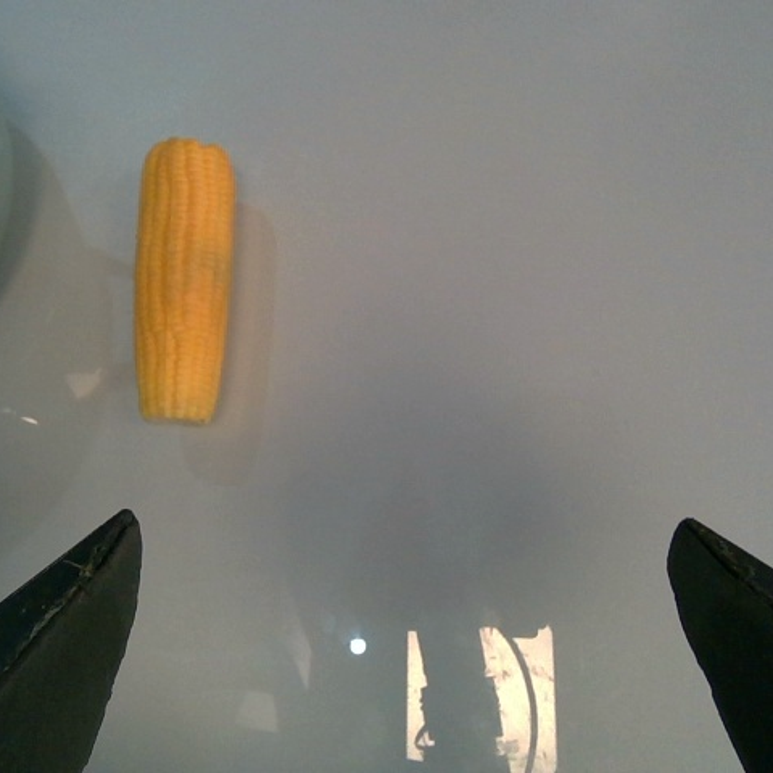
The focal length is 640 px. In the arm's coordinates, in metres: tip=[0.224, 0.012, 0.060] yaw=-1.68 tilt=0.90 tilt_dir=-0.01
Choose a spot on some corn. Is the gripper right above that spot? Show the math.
Corn: pixel (187, 189)
Going straight down, the gripper lands at: (423, 609)
Offset right in the image ≈ -0.113 m
Offset up in the image ≈ 0.200 m
Image right, in the arm's axes = (cos(yaw), sin(yaw)) = (cos(-1.68), sin(-1.68)) = (-0.109, -0.994)
Image up, in the arm's axes = (-sin(yaw), cos(yaw)) = (0.994, -0.109)
Move = offset right × image right + offset up × image up = -0.113 × (-0.109, -0.994) + 0.200 × (0.994, -0.109) = (0.211, 0.091) m
Goal = tip + move = (0.224, 0.012) + (0.211, 0.091) = (0.435, 0.103) m
Distance to move = √(0.211² + 0.091²) = 0.230 m
Lined up (within 0.02 m)? 0.230 ≥ 0.02, so no
